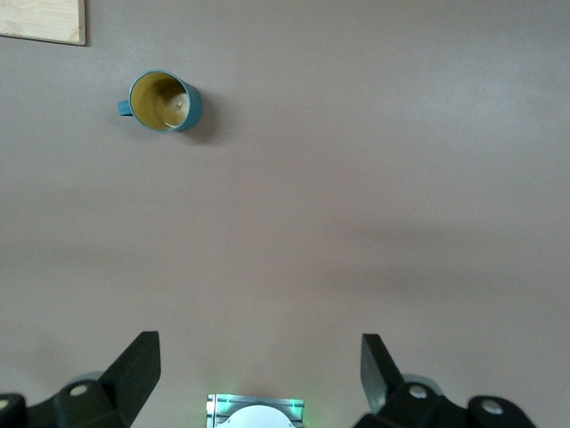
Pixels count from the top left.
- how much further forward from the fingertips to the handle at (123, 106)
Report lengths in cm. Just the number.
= 33.6
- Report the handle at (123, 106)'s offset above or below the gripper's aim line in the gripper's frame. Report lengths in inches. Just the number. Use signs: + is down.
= -6.8
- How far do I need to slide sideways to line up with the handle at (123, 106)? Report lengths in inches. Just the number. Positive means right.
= -8.4
